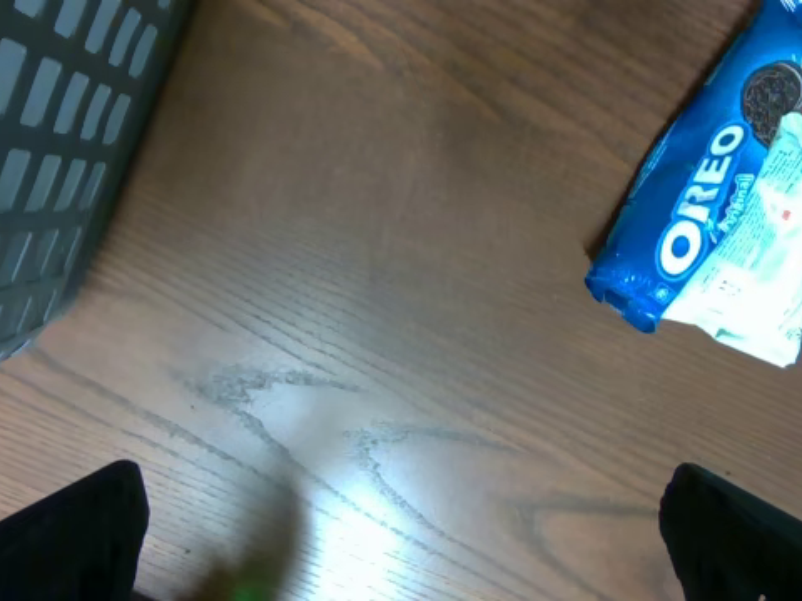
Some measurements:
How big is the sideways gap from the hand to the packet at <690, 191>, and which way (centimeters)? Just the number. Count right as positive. +15.7
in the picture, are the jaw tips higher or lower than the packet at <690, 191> lower
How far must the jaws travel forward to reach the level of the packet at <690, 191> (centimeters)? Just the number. 21.6
